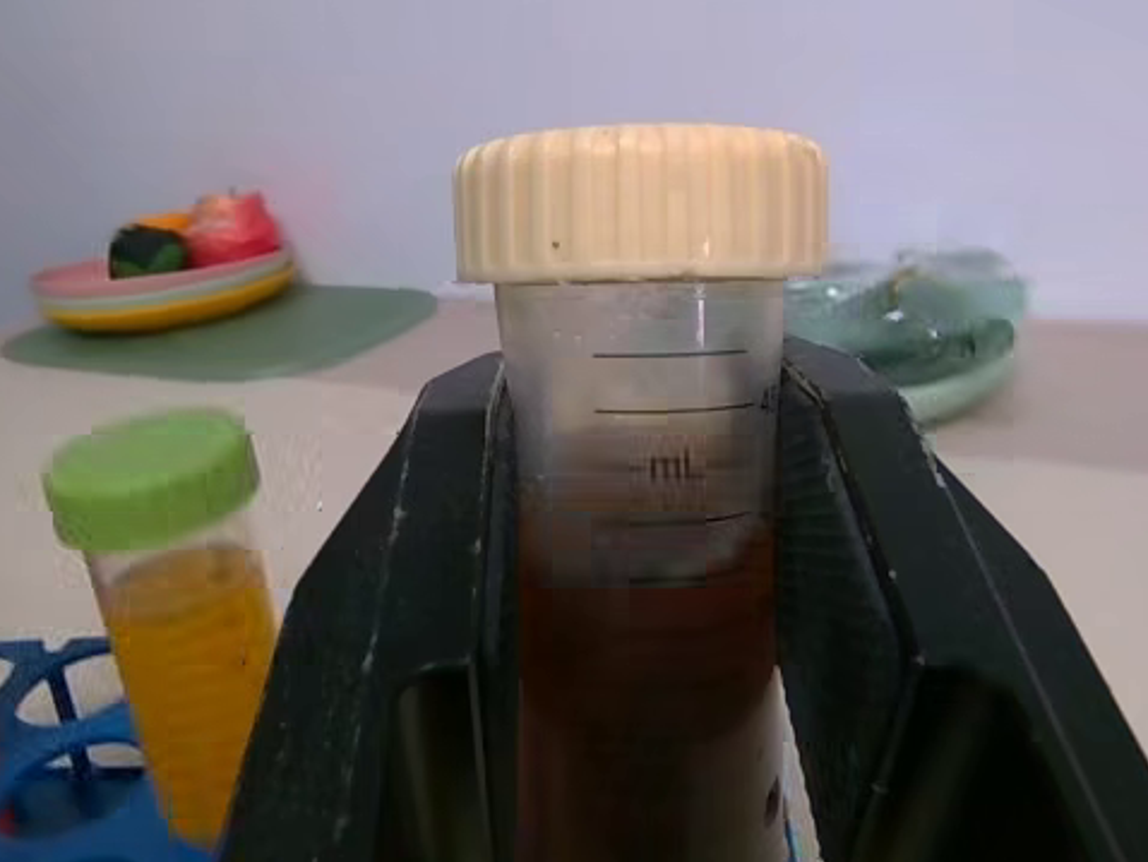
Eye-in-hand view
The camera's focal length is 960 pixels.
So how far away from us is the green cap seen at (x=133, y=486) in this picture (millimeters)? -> 148 millimeters
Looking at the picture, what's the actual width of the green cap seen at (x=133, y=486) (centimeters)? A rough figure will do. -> 3 centimeters
